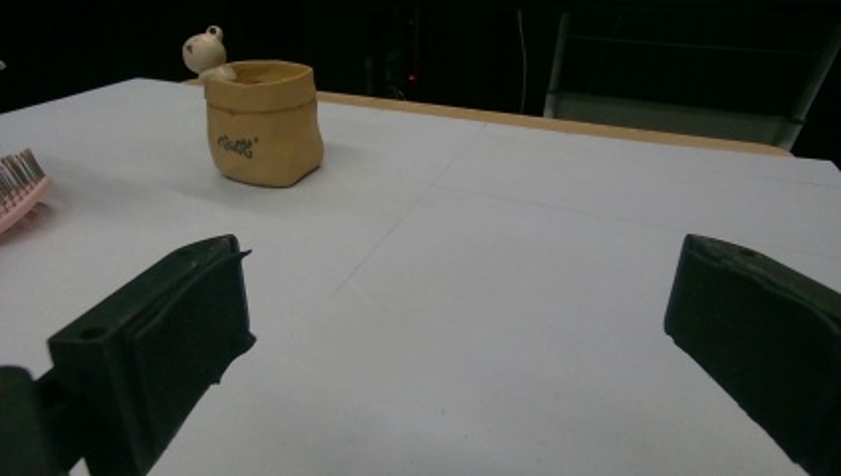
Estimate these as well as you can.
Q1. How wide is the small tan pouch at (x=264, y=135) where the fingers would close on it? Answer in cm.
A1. 8 cm

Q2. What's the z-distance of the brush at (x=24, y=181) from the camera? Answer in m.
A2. 0.28 m

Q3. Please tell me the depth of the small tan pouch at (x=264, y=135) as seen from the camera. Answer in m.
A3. 0.30 m

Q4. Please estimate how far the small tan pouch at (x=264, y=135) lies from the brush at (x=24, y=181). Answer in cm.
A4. 16 cm

